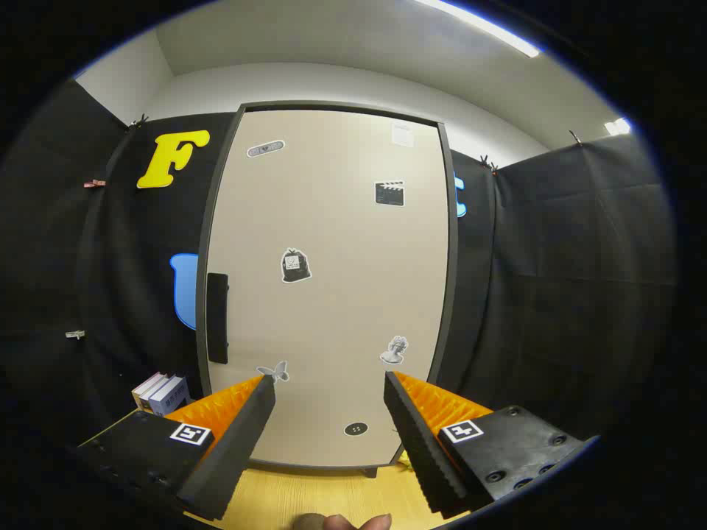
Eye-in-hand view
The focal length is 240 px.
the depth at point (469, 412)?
roughly 9 cm

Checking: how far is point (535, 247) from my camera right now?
roughly 79 cm

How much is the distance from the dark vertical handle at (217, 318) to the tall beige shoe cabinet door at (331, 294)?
roughly 16 cm

